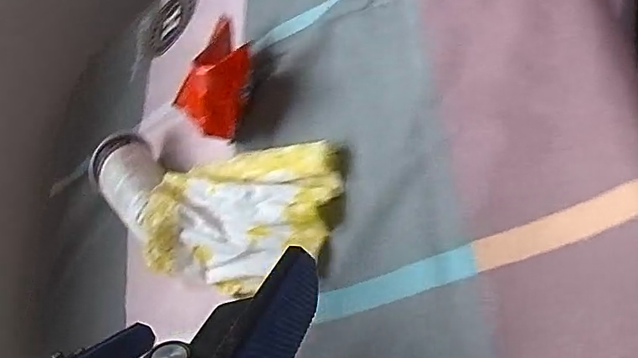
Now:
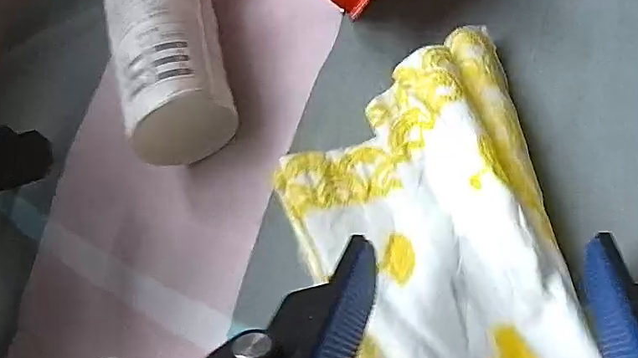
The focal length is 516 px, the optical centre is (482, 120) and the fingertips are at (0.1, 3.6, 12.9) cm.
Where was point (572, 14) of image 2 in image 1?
[332, 81]
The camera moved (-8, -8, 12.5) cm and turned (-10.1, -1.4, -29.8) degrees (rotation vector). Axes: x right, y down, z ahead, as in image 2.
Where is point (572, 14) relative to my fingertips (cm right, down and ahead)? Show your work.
In image 1: (332, 81)
Lens distortion: small
Corrected for the turn = (332, 81) rotated by (10.1, 1.4, 29.8) degrees = (403, -78)
Disparity in x = 403 - 572 = -169 px
Pixels from centre = 403 - 482 = -79 px
Depth = (focal length * move right - pixels from centre * move ahead) / disparity = (516 * (-8) - (-79) * 12.5) / (-169) = (-4128 - (-987.5)) / (-169) = -3140.5 / (-169) = 18.6 cm
Right of the camera = (x - centre x) * depth / focal length = (572 - 482) * 18.6 / 516 = 3.2 cm
Down from the camera = (y - centre y) * depth / focal length = (14 - 120) * 18.6 / 516 = -3.8 cm
From the fingertips = (right, down, depth) - fingertips = (3.2, -3.8, 18.6) - (0.1, 3.6, 12.9) = (3.1, -7.4, 5.7) cm
Between the fingers? no
